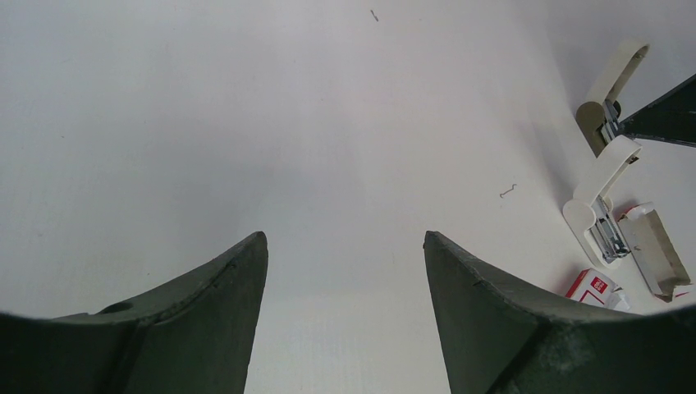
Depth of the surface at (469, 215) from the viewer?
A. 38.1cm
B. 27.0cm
B
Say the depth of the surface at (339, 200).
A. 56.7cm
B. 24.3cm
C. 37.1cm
B
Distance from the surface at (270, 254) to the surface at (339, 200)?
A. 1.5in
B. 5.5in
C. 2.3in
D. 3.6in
C
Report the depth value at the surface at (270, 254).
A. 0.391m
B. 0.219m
B
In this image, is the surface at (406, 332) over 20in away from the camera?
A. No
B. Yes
A
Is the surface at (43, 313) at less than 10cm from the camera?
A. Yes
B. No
B
